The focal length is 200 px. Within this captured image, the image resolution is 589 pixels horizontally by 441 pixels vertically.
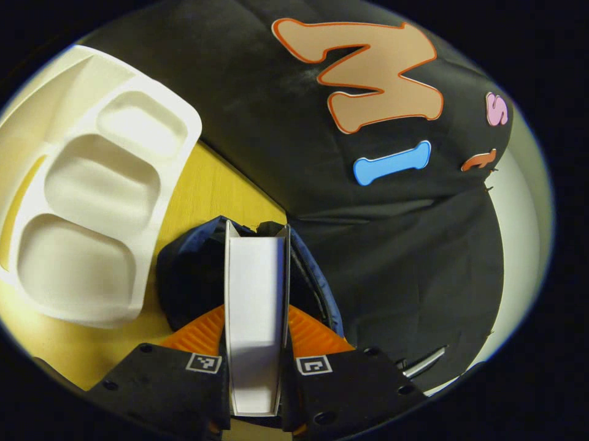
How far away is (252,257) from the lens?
10.6 centimetres

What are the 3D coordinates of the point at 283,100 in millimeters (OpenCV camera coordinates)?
(-9, -249, 295)

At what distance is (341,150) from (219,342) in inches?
17.81

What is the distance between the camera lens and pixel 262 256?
107mm

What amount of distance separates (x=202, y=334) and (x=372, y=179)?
0.568 m

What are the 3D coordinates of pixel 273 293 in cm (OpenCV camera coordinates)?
(-1.1, 4.6, 10.1)

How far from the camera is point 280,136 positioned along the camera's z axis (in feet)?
1.238

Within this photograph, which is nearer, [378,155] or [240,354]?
[240,354]

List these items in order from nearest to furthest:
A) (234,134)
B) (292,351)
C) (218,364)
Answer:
(218,364), (292,351), (234,134)

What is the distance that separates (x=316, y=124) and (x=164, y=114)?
290 mm

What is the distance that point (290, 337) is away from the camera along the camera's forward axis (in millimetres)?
90

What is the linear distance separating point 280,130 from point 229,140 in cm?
11.5

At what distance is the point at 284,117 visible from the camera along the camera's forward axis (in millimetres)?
332

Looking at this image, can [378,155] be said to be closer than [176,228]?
No

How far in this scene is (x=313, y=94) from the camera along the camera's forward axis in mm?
284

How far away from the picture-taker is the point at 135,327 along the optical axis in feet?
0.561

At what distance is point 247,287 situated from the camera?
0.328 ft
